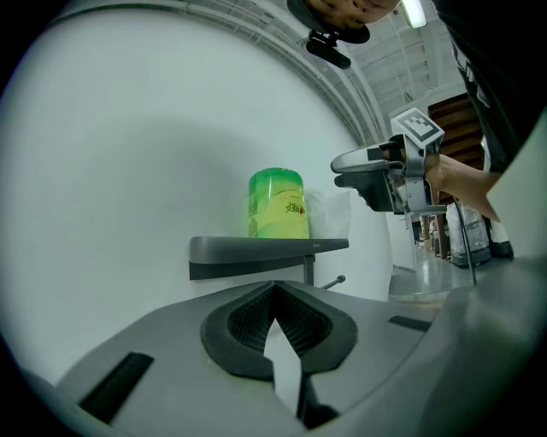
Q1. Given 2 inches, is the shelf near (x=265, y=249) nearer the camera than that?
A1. No.

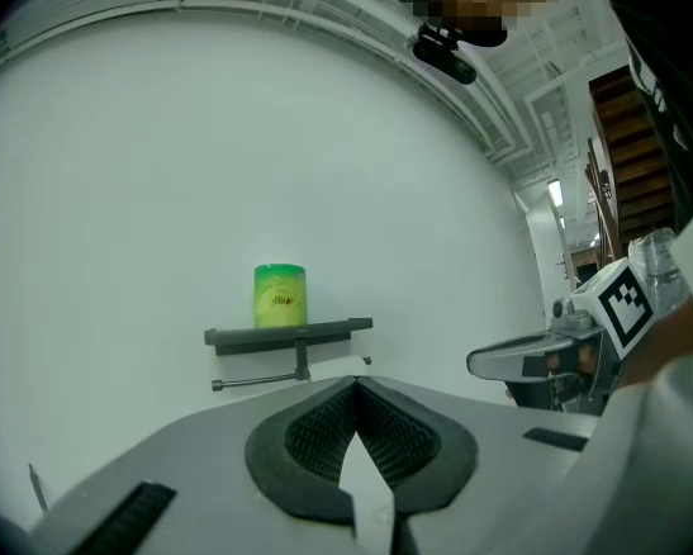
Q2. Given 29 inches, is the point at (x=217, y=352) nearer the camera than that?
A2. Yes.

